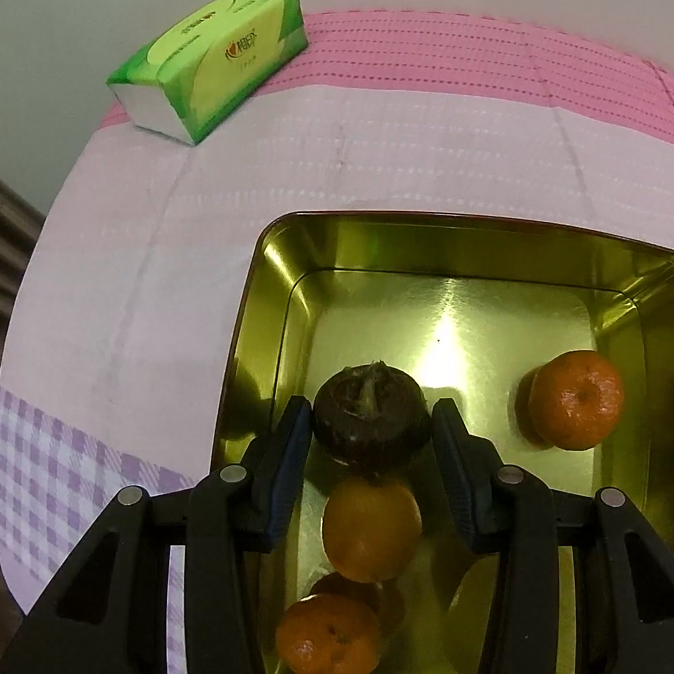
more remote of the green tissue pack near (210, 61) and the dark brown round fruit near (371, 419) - The green tissue pack.
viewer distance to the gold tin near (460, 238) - 12.2 centimetres.
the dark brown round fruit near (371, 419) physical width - 3.8 centimetres.
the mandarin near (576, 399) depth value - 10.8 centimetres.
